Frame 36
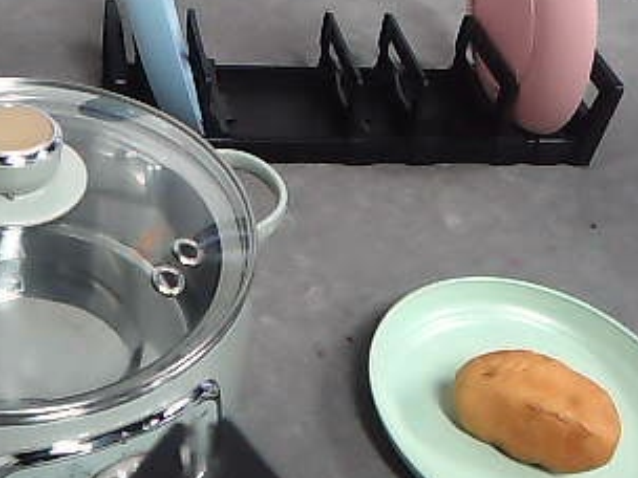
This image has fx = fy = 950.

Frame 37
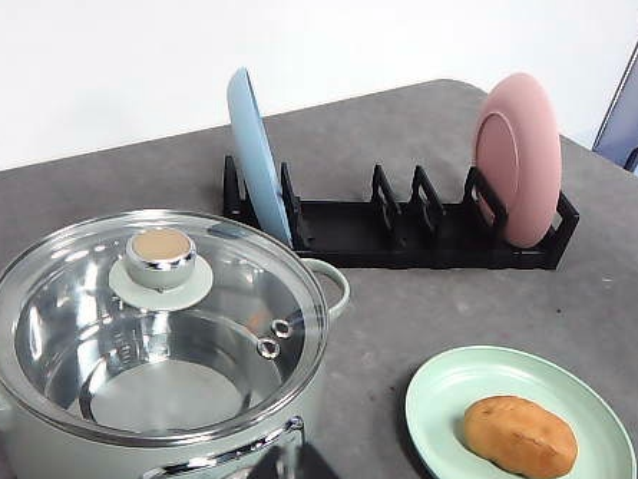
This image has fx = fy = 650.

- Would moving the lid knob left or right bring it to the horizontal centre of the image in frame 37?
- right
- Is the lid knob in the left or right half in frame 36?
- left
